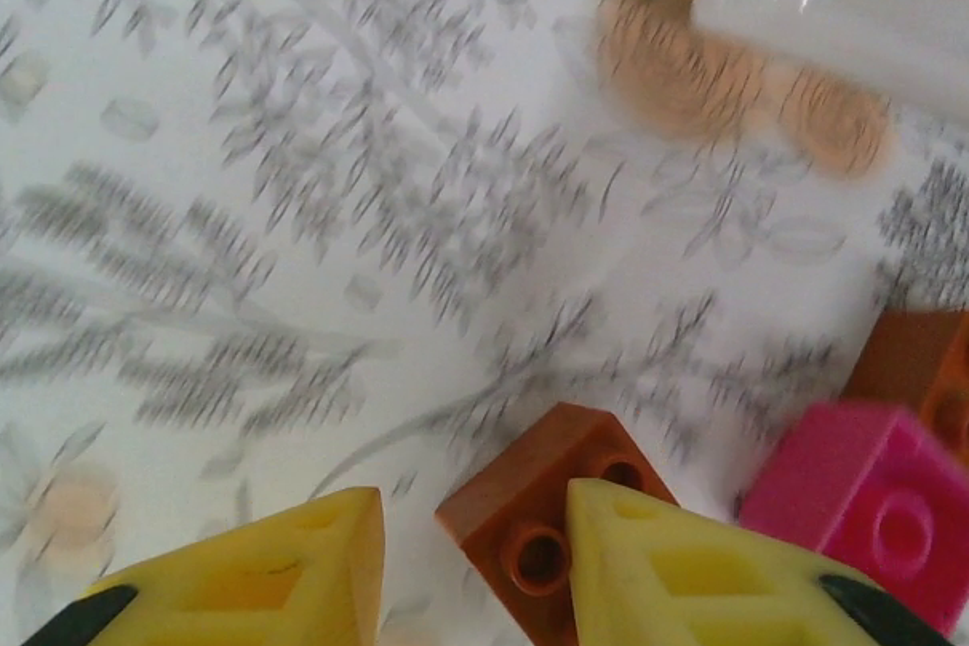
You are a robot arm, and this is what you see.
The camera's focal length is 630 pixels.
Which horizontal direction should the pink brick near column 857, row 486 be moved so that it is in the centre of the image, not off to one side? left
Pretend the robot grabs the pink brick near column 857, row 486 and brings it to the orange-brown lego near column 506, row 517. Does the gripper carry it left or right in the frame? left
